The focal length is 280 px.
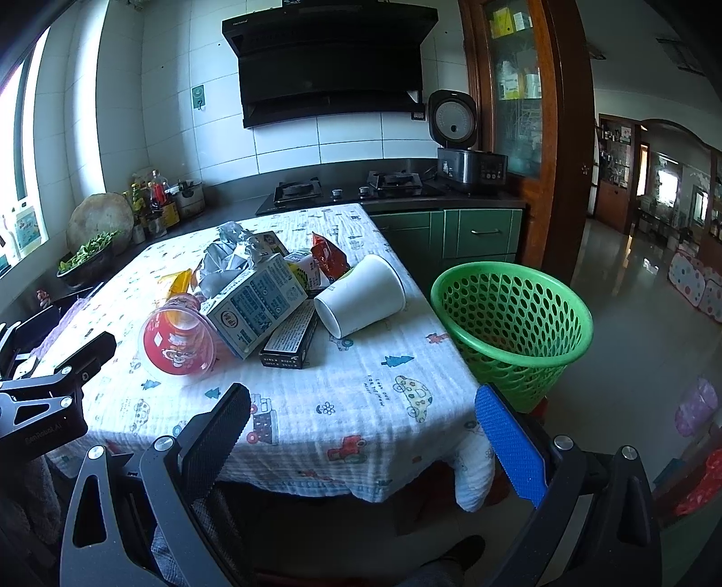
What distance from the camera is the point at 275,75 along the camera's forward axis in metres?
0.906

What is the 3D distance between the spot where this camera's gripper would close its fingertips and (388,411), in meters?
0.109

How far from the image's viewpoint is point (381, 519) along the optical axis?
710 mm

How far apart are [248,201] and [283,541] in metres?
1.429

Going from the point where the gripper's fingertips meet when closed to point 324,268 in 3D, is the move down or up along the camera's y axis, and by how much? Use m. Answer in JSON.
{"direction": "up", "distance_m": 0.087}

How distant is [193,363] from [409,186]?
110.9 cm

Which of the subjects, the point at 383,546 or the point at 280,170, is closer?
the point at 383,546

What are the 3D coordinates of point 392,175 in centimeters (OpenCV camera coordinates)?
(14.4, -58.3, 112.4)

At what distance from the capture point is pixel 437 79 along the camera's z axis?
1.059 metres

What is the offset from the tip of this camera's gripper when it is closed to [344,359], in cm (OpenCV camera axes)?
(-1.7, 1.6, 14.9)

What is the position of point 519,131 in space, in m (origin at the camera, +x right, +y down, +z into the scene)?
(0.750, -0.829, 0.953)

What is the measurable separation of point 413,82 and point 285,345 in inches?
55.20

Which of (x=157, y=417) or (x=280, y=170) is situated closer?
(x=157, y=417)

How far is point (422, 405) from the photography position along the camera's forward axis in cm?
22.3

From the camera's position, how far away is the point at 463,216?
984 mm

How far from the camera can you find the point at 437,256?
106.4cm

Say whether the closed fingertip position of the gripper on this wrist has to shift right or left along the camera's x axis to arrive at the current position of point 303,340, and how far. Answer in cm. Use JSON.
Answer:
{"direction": "left", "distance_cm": 5.9}

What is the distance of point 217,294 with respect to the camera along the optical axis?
282 millimetres

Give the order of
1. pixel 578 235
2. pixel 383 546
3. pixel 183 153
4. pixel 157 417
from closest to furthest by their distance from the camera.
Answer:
1. pixel 157 417
2. pixel 383 546
3. pixel 578 235
4. pixel 183 153

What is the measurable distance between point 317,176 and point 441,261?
758mm

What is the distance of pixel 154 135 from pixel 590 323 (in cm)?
186.1

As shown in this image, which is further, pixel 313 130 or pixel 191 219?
pixel 313 130

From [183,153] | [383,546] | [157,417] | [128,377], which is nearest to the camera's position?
[157,417]

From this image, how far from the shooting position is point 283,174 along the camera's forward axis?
1.262m

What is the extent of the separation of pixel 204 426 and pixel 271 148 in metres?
1.450

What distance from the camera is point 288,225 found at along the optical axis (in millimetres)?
707

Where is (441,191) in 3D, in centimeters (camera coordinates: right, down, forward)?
(34.8, -49.5, 107.5)
